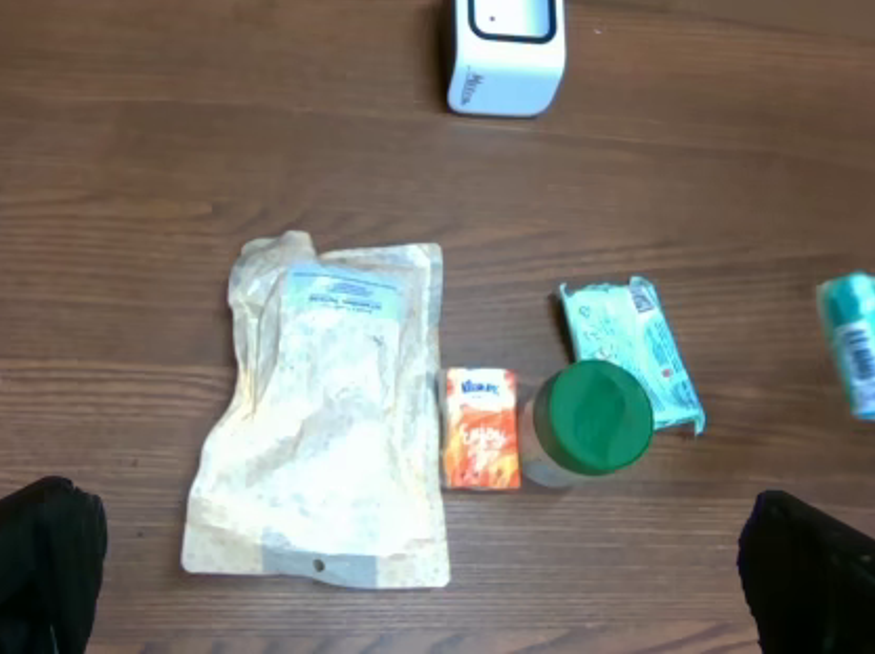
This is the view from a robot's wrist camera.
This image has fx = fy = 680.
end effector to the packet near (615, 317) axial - 0.36 metres
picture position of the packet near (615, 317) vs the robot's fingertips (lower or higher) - Higher
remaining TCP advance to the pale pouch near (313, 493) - 0.24 metres
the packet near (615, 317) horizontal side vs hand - Right
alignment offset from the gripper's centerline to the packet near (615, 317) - Right by 0.14 metres; down by 0.17 metres
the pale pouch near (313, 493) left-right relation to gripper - Left
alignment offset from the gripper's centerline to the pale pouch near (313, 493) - Left by 0.06 metres; down by 0.22 metres
